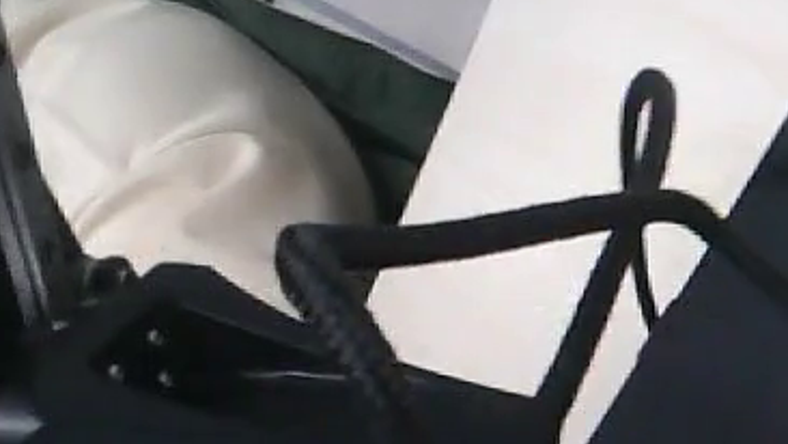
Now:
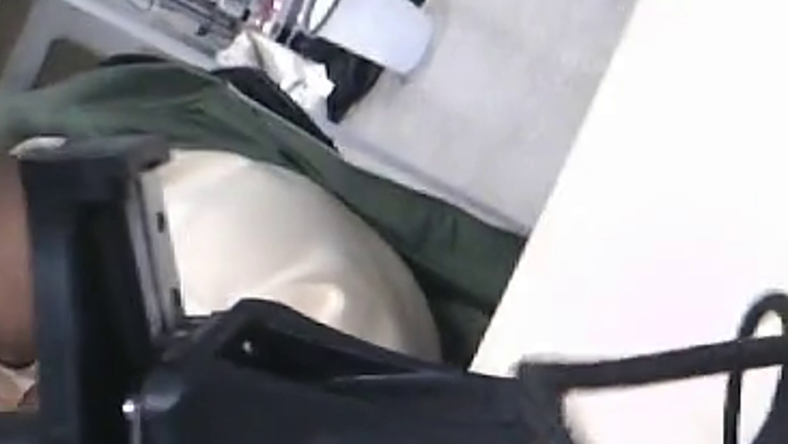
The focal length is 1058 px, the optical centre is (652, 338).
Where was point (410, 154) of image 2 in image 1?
[355, 7]
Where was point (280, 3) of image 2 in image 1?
out of view
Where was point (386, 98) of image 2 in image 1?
out of view
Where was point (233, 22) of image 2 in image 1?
out of view
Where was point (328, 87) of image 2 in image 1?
out of view
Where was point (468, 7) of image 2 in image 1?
out of view
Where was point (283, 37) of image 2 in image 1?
out of view
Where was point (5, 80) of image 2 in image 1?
out of view
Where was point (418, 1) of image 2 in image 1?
out of view
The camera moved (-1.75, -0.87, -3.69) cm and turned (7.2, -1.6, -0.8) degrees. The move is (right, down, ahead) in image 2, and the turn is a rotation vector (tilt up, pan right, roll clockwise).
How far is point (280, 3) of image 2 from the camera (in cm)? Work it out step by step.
In image 1: out of view, so can't triangulate
Estimated depth ≈ 341.4 cm
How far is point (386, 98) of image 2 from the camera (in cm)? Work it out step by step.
In image 1: out of view, so can't triangulate
Estimated depth ≈ 315.7 cm
